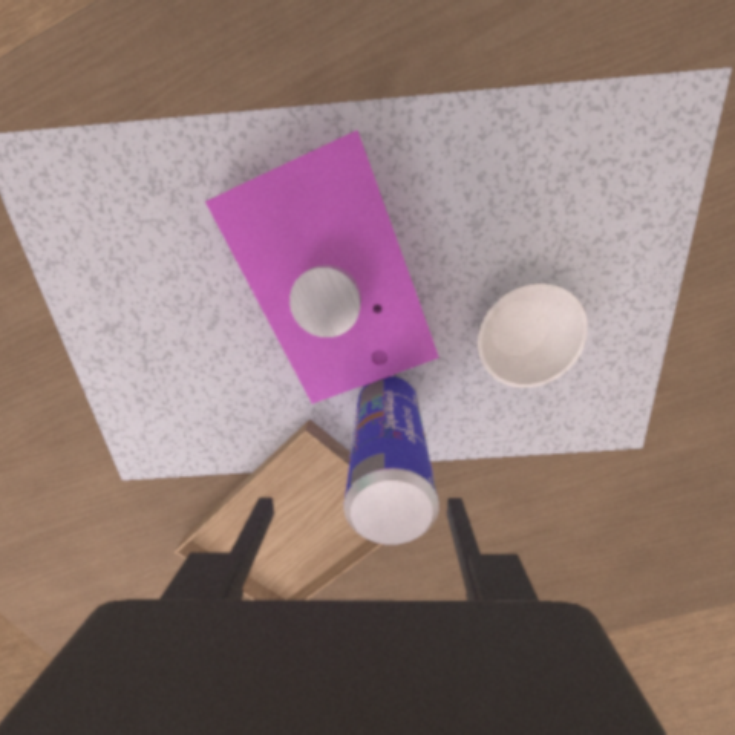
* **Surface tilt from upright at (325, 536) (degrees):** 90
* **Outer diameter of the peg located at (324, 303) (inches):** 1.8
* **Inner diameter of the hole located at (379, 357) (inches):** 0.5
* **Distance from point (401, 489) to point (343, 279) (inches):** 5.3
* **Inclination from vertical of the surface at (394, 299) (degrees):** 90
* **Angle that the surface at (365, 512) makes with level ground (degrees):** 0
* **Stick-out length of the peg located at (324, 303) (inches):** 0.7
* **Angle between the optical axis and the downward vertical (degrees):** 22
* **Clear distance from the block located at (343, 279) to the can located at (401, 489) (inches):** 0.3
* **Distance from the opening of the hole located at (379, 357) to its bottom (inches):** 0.2
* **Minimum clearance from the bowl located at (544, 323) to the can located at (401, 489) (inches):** 2.3
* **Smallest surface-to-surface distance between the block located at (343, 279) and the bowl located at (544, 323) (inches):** 1.1
